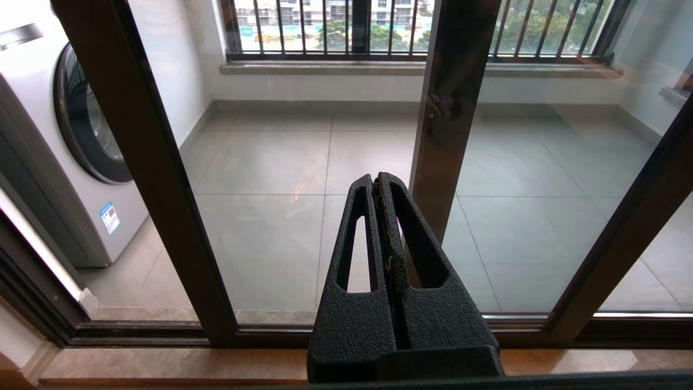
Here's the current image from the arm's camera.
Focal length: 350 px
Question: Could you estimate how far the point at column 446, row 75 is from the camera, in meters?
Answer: around 0.479 meters

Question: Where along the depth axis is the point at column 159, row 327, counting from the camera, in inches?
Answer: around 40.9 inches

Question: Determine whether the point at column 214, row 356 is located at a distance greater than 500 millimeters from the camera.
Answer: yes

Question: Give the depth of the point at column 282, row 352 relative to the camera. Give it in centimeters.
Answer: around 100.6 centimeters

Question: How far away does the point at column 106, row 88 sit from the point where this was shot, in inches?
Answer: around 19.4 inches

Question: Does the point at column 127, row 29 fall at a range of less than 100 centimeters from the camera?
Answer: yes

